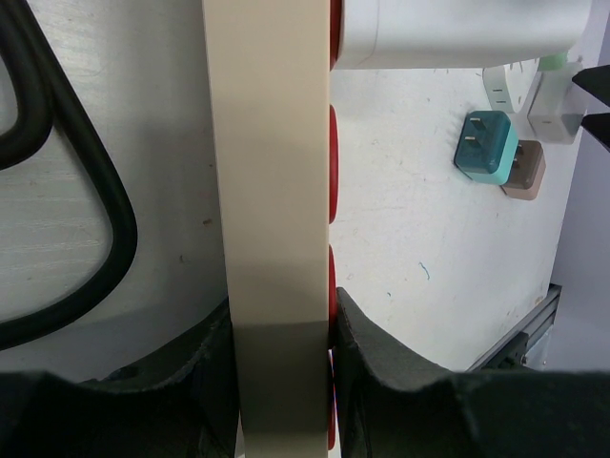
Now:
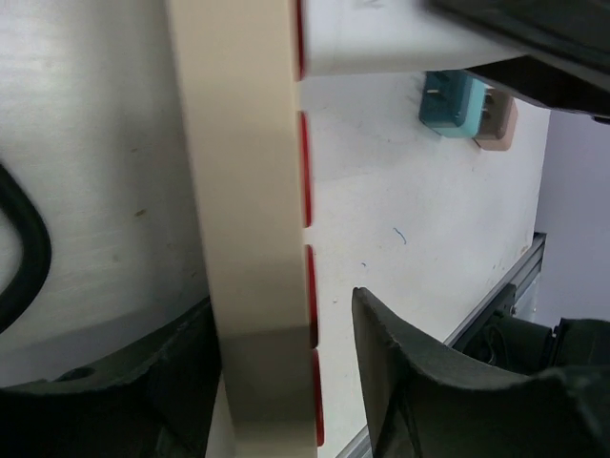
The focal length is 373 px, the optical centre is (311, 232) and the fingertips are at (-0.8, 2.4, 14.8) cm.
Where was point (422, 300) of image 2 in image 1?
[437, 337]
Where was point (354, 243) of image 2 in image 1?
[382, 273]
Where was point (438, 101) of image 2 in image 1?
[474, 147]
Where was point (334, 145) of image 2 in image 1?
[376, 178]
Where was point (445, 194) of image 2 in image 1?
[470, 235]
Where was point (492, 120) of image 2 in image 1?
[520, 170]
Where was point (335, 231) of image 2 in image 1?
[368, 259]
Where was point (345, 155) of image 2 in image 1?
[385, 188]
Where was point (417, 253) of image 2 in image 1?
[439, 290]
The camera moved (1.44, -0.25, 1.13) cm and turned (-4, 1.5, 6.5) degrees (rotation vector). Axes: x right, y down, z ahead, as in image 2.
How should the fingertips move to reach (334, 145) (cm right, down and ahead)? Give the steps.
In image 1: (376, 178)
Lens distortion: small
With the camera's turn undone = (376, 178) rotated by (4, -1.5, -6.5) degrees = (359, 145)
Parallax in x = 359 - 334 = 25 px
Pixels from centre = 359 - 311 = 48 px
Depth = (focal length · move right - pixels from centre · move ahead) / parallax = (373 · 1.44 - 48 · 1.13) / 25 = (537.12 - 54.24) / 25 = 482.88 / 25 = 19.3 cm
Right of the camera = (x - centre x) · depth / focal length = (334 - 311) · 19.3 / 373 = 1.2 cm
Down from the camera = (y - centre y) · depth / focal length = (145 - 232) · 19.3 / 373 = -4.5 cm
From the fingertips = (right, down, depth) - fingertips = (1.2, -4.5, 19.3) - (-0.8, 2.4, 14.8) = (2.0, -6.9, 4.5) cm
Between the fingers? no
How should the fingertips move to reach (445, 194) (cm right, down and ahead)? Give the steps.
In image 1: (470, 235)
Lens distortion: small
With the camera's turn undone = (470, 235) rotated by (4, -1.5, -6.5) degrees = (457, 192)
Parallax in x = 457 - 445 = 12 px
Pixels from centre = 457 - 311 = 146 px
Depth = (focal length · move right - pixels from centre · move ahead) / parallax = (373 · 1.44 - 146 · 1.13) / 12 = (537.12 - 164.98) / 12 = 372.14 / 12 = 31.0 cm
Right of the camera = (x - centre x) · depth / focal length = (445 - 311) · 31.0 / 373 = 11.1 cm
Down from the camera = (y - centre y) · depth / focal length = (194 - 232) · 31.0 / 373 = -3.2 cm
From the fingertips = (right, down, depth) - fingertips = (11.1, -3.2, 31.0) - (-0.8, 2.4, 14.8) = (11.9, -5.6, 16.2) cm
Between the fingers? no
